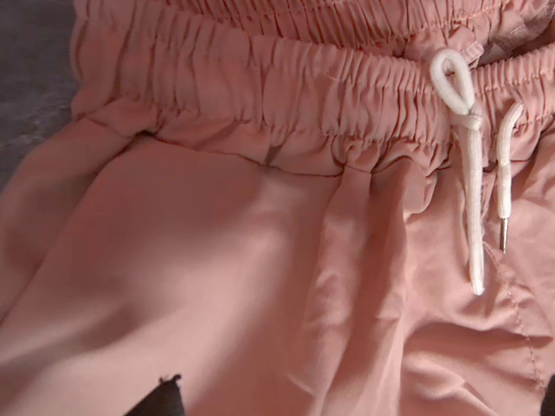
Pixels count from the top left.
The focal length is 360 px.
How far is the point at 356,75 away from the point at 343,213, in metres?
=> 0.048 m
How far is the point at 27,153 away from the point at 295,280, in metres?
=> 0.098 m
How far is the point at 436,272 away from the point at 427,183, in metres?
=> 0.037 m
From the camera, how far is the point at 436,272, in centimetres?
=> 14.8 cm
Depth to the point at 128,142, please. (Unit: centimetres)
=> 13.7 cm
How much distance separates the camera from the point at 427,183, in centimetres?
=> 14.1 cm
